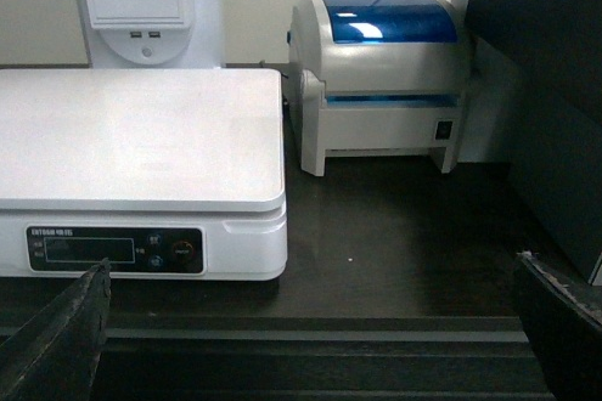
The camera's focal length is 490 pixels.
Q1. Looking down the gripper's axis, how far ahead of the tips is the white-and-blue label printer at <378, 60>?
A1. The axial distance from the jaws to the white-and-blue label printer at <378, 60> is 39.4 cm.

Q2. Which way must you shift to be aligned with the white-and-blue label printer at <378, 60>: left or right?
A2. The white-and-blue label printer at <378, 60> is positioned to the gripper's right.

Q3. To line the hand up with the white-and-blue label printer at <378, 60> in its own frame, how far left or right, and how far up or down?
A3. Aligning the claw with the white-and-blue label printer at <378, 60> in the tool frame takes 10.3 cm to the right and 7.9 cm down.

